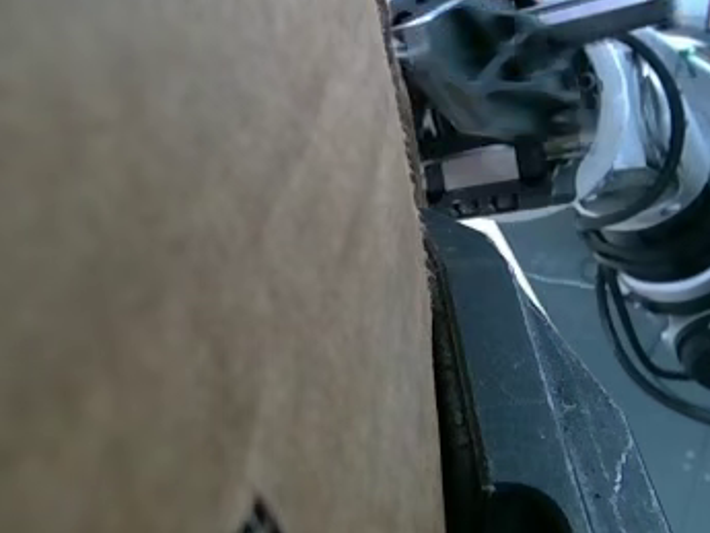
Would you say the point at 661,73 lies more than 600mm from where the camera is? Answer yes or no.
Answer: no
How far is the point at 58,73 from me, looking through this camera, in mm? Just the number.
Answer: 41
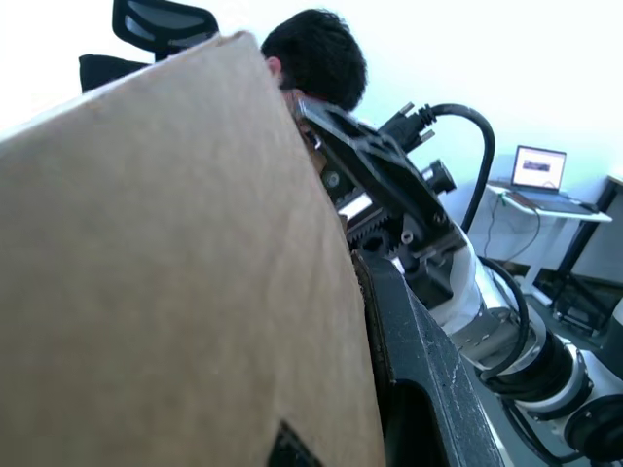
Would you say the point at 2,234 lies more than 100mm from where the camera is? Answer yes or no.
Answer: no
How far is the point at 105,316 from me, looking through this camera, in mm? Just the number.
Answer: 55
